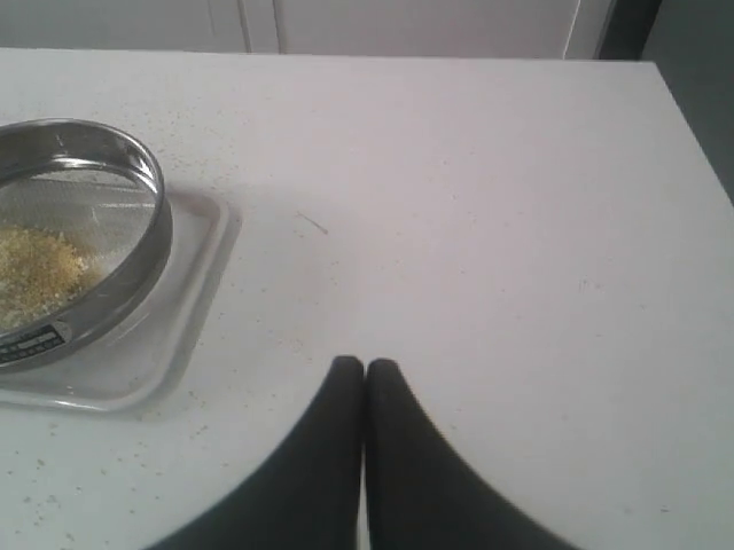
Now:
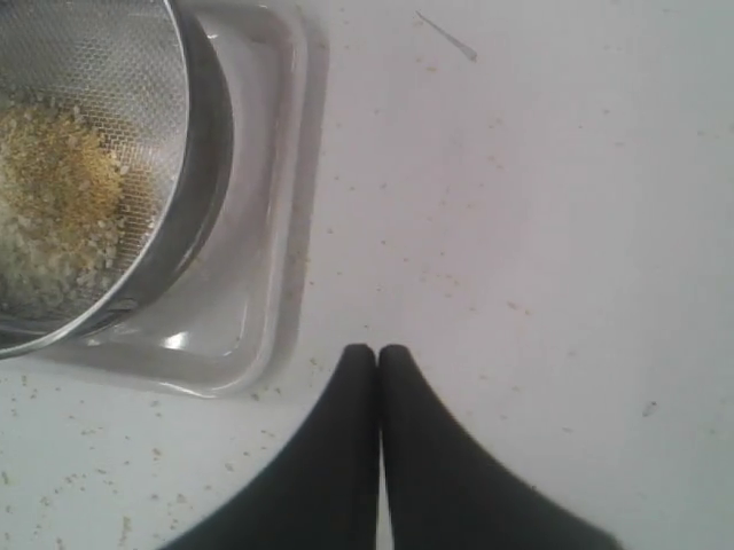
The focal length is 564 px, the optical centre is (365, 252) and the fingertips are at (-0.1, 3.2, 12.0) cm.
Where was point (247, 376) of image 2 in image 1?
[139, 393]
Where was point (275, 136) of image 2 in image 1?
[196, 260]
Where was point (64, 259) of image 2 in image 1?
[18, 315]
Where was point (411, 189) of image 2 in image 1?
[282, 290]
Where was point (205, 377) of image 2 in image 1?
[105, 395]
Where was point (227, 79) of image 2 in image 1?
[173, 226]
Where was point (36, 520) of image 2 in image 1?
out of view
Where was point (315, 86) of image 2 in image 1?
[230, 238]
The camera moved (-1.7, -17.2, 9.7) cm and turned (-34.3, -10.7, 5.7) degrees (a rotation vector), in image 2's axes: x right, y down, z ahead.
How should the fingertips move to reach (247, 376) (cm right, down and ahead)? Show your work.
In image 1: (139, 393)
Lens distortion: small
Corrected for the turn = (139, 393) rotated by (34.3, 10.7, -5.7) degrees = (250, 62)
Shift in y = 62 - 376 = -314 px
Pixels from centre = 62 - 252 = -190 px
Depth = (focal length * move down - pixels from centre * move ahead) / shift = (564 * (-17.2) - (-190) * 9.7) / (-314) = (-9700.8 - (-1843)) / (-314) = -7857.8 / (-314) = 25.0 cm
Right of the camera = (x - centre x) * depth / focal length = (247 - 365) * 25.0 / 564 = -5.2 cm
Down from the camera = (y - centre y) * depth / focal length = (376 - 252) * 25.0 / 564 = 5.5 cm
Offset = (right, down, depth) - fingertips = (-5.2, 5.5, 25.0) - (-0.1, 3.2, 12.0) = (-5.1, 2.3, 13.0) cm
Between the fingers? no
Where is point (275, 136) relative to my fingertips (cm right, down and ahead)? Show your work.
In image 1: (196, 260)
Lens distortion: small
Corrected for the turn = (196, 260) rotated by (34.3, 10.7, -5.7) degrees = (272, -98)
Shift in y = -98 - 136 = -234 px
Pixels from centre = -98 - 252 = -350 px
Depth = (focal length * move down - pixels from centre * move ahead) / shift = (564 * (-17.2) - (-350) * 9.7) / (-234) = (-9700.8 - (-3395)) / (-234) = -6305.8 / (-234) = 26.9 cm
Right of the camera = (x - centre x) * depth / focal length = (275 - 365) * 26.9 / 564 = -4.3 cm
Down from the camera = (y - centre y) * depth / focal length = (136 - 252) * 26.9 / 564 = -5.5 cm
Offset = (right, down, depth) - fingertips = (-4.3, -5.5, 26.9) - (-0.1, 3.2, 12.0) = (-4.2, -8.7, 14.9) cm
Between the fingers? no
